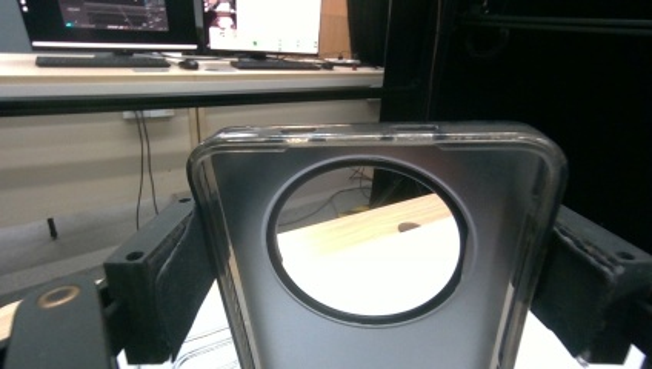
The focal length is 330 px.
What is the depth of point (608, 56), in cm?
105.5
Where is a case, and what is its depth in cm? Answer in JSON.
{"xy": [489, 165], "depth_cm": 7.0}
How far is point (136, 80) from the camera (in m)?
1.118
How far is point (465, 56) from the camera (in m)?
1.474
